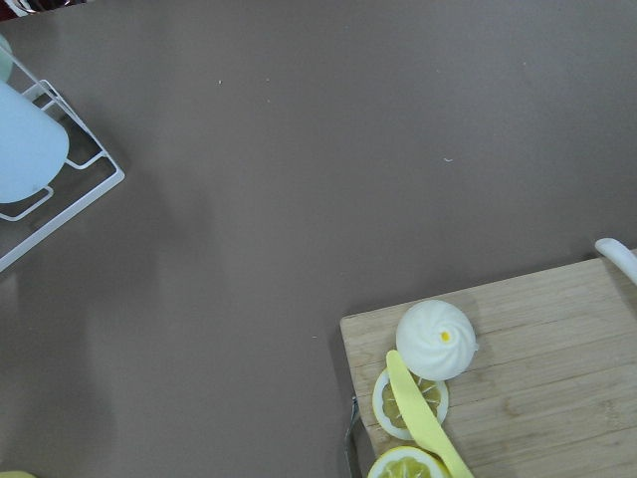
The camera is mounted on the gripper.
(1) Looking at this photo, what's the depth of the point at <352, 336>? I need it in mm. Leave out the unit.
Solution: 372
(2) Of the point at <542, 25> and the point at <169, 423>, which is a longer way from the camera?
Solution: point at <542, 25>
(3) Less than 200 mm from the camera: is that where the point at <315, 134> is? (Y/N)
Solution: N
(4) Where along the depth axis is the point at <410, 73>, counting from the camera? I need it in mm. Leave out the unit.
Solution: 453
